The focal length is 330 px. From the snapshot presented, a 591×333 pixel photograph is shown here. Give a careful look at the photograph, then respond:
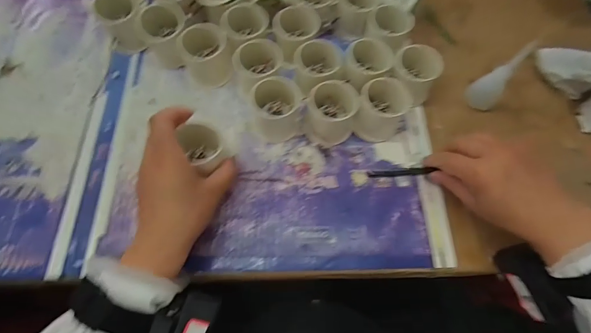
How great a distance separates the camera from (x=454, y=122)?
39.4 cm

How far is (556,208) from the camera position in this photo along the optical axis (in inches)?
10.73

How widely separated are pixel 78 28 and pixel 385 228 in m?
0.453

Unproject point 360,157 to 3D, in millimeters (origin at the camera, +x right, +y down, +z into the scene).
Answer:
(74, -10, 372)

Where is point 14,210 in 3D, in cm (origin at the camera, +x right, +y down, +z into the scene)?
(-28.2, 4.4, 33.2)

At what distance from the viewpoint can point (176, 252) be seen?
0.265 m

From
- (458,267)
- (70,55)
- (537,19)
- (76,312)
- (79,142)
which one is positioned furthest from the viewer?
(537,19)

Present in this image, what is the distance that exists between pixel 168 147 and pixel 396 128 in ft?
0.824

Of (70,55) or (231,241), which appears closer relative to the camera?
(231,241)

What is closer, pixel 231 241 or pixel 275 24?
pixel 231 241

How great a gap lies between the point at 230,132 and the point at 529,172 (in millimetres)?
305

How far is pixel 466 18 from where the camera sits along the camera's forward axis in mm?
455

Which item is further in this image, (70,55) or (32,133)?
(70,55)

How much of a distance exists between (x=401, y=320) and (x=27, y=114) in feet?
1.833

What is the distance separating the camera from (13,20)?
0.427 metres

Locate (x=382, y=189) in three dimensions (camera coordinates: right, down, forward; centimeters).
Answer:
(9.6, 2.5, 35.8)

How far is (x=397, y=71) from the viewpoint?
1.207 feet

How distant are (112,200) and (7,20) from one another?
0.984 feet

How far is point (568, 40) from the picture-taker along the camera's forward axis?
43.8 centimetres

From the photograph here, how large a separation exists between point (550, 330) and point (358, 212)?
11.23 inches

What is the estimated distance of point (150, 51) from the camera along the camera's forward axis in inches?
16.31

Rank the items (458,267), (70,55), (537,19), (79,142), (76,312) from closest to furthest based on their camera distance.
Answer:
1. (76,312)
2. (458,267)
3. (79,142)
4. (70,55)
5. (537,19)

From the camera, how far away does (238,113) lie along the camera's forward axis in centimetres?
39.1
